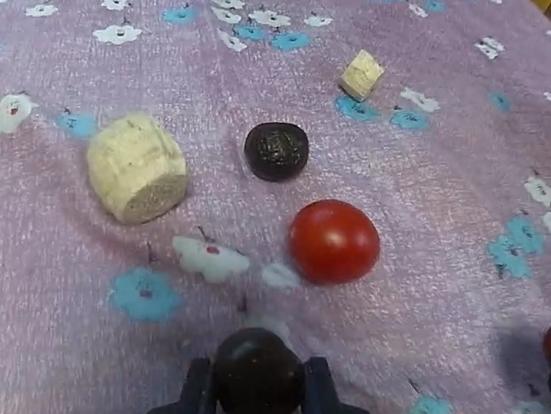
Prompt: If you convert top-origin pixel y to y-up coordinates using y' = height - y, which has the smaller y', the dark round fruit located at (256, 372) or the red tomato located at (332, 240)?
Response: the dark round fruit

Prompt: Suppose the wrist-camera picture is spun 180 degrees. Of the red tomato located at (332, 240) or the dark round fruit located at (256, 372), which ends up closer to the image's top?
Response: the dark round fruit

